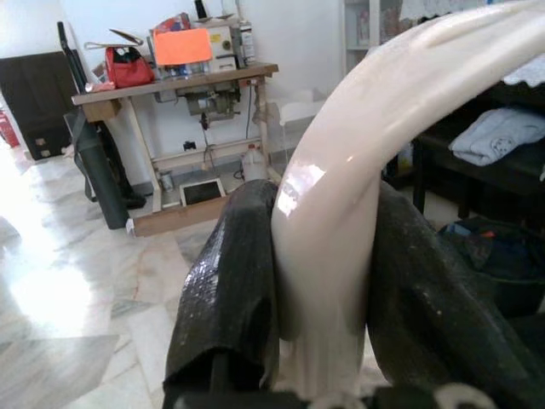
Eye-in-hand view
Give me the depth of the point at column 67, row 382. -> around 101.6 centimeters
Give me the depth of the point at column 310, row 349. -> around 7.2 centimeters
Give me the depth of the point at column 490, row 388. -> around 6.6 centimeters
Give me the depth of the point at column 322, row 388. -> around 7.8 centimeters
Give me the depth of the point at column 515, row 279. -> around 86.2 centimeters
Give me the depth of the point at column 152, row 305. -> around 126.0 centimeters
